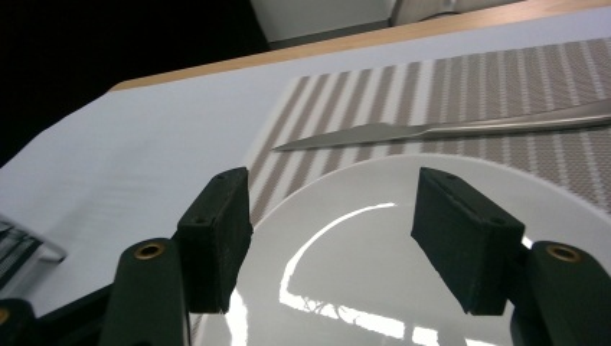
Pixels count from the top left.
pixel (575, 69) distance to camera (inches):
8.5
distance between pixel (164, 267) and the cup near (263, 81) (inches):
Can't see any cup.
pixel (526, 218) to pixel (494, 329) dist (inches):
2.3
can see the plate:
Yes.
